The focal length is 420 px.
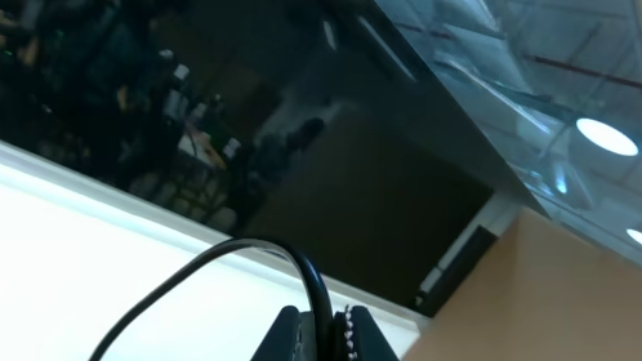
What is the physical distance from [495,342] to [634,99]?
2.309 m

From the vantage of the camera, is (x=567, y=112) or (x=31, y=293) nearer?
(x=31, y=293)

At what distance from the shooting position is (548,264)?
93.5cm

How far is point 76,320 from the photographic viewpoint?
57.7cm

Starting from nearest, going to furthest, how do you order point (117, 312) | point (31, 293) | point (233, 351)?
point (31, 293), point (117, 312), point (233, 351)

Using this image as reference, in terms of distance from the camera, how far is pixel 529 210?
1.012 m

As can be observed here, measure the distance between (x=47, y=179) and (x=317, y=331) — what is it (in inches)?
20.51

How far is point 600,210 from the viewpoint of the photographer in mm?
3203

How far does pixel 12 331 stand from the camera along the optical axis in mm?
538

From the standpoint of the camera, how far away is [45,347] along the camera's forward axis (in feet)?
1.870

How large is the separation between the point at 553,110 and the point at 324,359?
3330mm

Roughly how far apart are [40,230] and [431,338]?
0.875 m

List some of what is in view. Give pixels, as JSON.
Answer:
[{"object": "black cable", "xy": [179, 276]}]

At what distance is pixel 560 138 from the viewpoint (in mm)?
3155

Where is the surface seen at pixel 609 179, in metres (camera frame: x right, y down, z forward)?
(2.259, -0.006, 3.222)

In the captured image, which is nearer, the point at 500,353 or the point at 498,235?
the point at 500,353

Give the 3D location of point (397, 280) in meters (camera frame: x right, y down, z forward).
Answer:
(0.188, 0.244, 1.021)

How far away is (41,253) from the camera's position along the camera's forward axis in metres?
0.514
